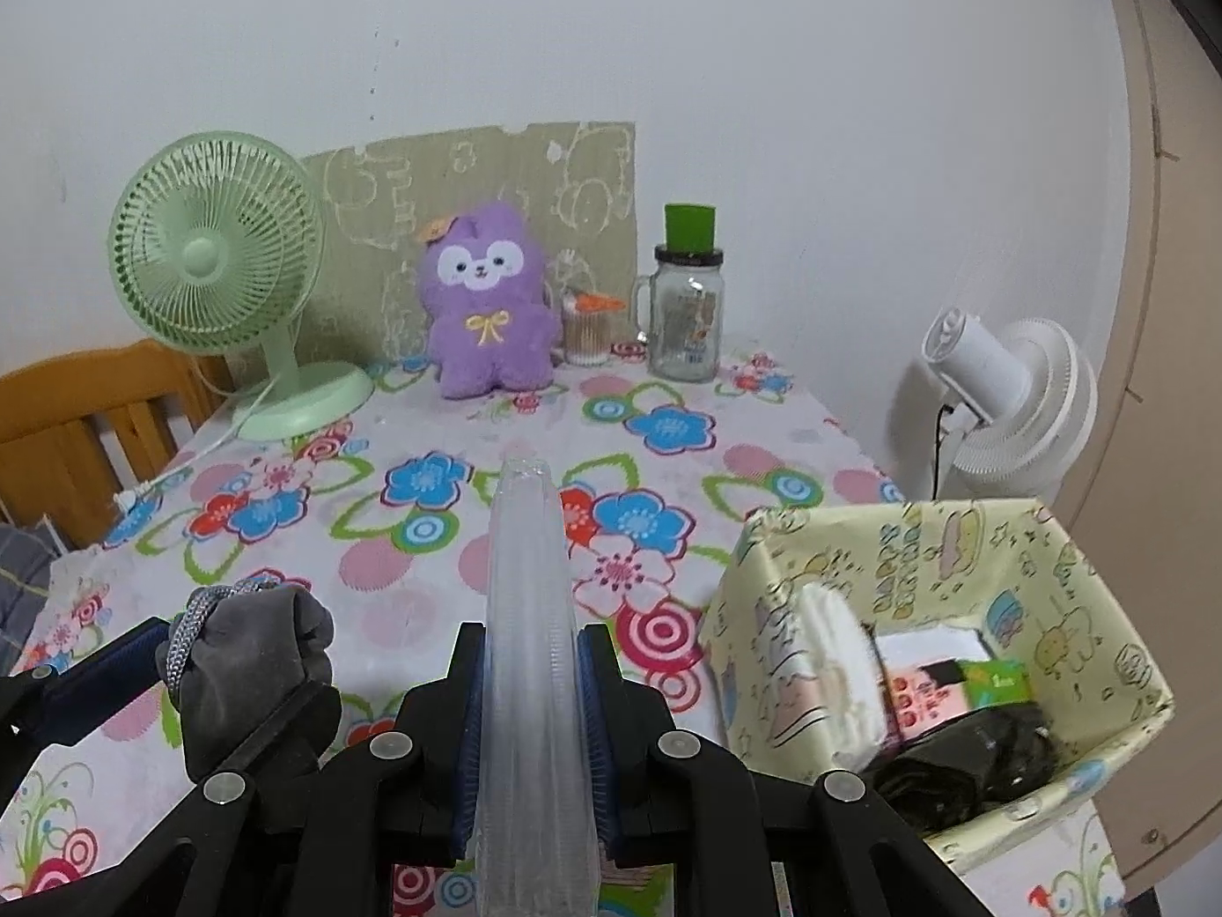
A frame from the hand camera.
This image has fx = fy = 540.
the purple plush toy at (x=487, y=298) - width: 12.7 cm
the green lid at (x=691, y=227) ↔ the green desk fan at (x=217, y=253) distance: 43.7 cm
